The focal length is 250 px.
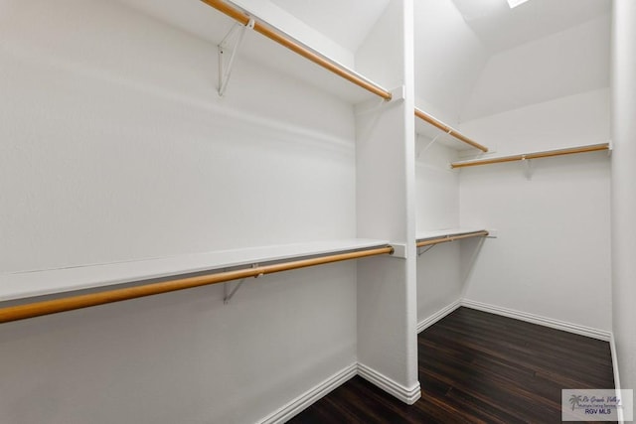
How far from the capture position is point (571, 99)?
7.30 ft

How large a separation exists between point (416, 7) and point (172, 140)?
1.77 metres

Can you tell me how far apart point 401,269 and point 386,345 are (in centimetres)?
49

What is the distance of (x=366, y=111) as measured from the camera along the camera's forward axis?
5.29 ft

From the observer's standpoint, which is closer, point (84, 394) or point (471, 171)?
point (84, 394)

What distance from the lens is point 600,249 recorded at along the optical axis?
211cm

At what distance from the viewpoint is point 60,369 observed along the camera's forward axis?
0.78m

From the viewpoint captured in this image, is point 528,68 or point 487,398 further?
point 528,68

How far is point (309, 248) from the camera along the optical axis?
115cm

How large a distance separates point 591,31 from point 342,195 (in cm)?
234

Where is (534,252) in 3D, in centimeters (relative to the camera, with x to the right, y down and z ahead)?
(207, 39, 241)

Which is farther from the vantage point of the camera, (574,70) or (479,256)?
(479,256)

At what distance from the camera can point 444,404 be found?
139cm

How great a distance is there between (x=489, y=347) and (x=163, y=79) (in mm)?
2689

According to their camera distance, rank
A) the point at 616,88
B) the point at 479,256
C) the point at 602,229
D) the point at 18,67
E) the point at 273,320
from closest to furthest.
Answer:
1. the point at 18,67
2. the point at 273,320
3. the point at 616,88
4. the point at 602,229
5. the point at 479,256

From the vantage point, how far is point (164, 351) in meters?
0.96

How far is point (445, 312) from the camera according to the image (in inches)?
102

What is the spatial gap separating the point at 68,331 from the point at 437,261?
262cm

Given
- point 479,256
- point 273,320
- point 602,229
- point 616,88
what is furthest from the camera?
point 479,256

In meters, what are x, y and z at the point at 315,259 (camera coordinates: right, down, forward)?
(-0.01, 0.20, 1.06)

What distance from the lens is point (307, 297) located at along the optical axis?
4.66ft

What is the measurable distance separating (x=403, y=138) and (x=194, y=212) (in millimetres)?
1140

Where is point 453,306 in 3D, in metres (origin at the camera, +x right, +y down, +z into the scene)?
(1.47, 1.02, 2.72)
